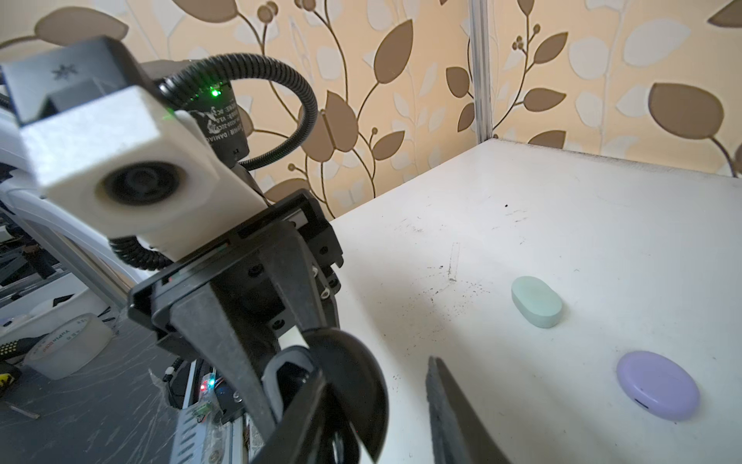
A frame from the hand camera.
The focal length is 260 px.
Is the mint case at (536, 302) located on the left relative to the gripper in this image?
=> no
How close are the fingertips to the black case at (352, 376), distance-wise (cm)?
=> 1.0
Tell me whether the jaws would still fall short of the mint case at (536, 302) once pushed 20 cm along their axis.
=> no
